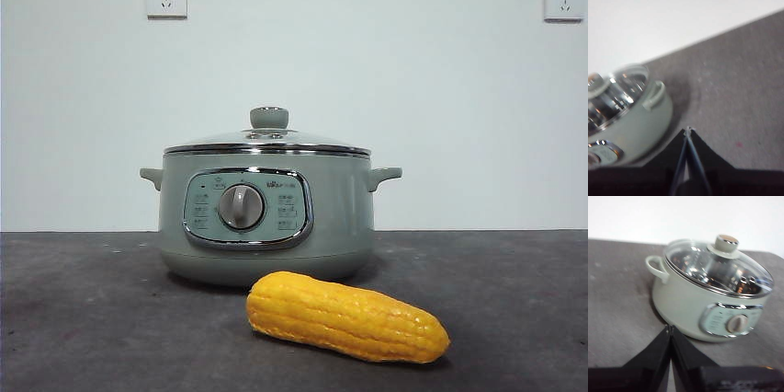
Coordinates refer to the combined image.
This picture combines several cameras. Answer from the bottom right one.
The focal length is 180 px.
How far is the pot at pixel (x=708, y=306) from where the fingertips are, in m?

0.202 metres

